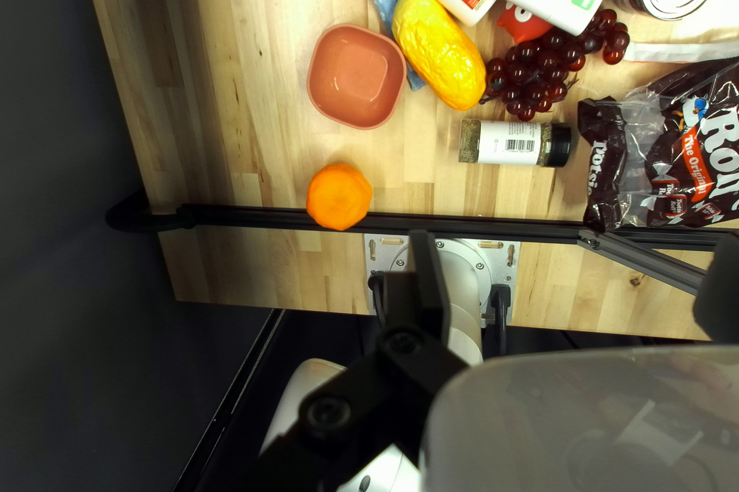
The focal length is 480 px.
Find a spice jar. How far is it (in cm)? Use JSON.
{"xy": [514, 144], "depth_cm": 47.2}
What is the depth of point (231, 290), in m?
0.683
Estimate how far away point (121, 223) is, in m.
0.593
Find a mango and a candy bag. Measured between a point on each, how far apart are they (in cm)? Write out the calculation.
Mango: pixel (439, 55), depth ≈ 43.8 cm
Candy bag: pixel (710, 138), depth ≈ 44.4 cm
Difference across the image ≈ 26.0 cm
Depth difference = 44.4 - 43.8 = 0.6 cm
Straight-line distance = √(difference across the image² + depth difference²) = √(26.0² + 0.6²) = 26.0 cm
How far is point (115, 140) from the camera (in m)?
0.605
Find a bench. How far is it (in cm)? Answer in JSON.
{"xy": [235, 117], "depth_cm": 55.4}
